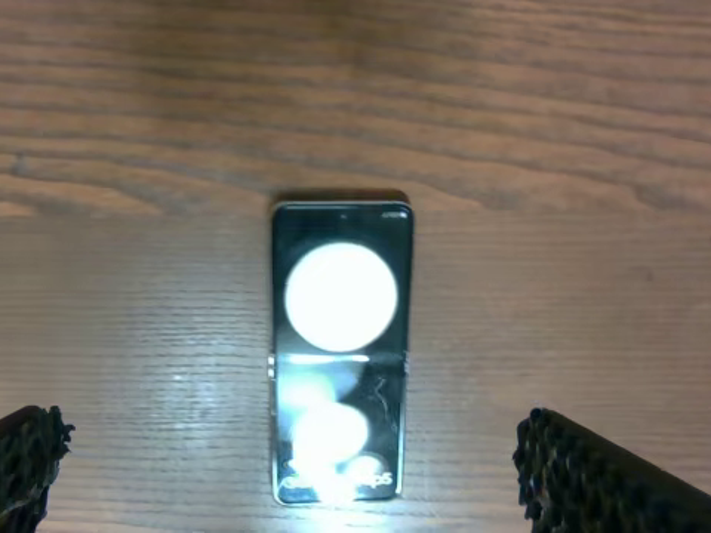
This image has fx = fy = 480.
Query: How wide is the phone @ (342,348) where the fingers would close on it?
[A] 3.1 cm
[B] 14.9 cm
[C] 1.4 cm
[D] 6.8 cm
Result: D
